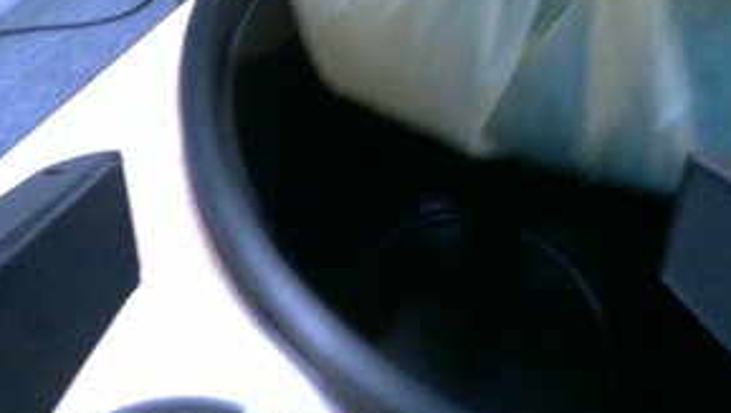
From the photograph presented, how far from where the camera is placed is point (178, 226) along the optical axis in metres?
0.426

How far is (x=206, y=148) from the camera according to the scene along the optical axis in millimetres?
129

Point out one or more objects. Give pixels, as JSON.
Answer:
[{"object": "bag", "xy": [540, 24]}]

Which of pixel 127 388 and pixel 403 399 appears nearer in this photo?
pixel 403 399

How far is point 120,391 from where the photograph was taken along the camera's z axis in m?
0.362

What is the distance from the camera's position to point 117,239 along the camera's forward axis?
8.6 cm

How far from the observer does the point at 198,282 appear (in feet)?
1.318

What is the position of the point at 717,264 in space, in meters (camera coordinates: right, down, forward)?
(0.053, 0.009, 0.083)

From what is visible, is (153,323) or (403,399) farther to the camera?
(153,323)

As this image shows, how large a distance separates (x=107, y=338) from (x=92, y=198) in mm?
344

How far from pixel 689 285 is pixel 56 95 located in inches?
59.51

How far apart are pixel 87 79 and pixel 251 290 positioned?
1.456 metres

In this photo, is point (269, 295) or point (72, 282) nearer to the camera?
point (72, 282)

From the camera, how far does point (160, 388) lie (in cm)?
36.3

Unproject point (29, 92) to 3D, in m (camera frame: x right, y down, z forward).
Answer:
(-0.826, -0.280, 1.335)

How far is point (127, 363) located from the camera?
37.2 cm

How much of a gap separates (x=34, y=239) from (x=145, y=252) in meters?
0.371

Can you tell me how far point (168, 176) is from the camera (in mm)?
450
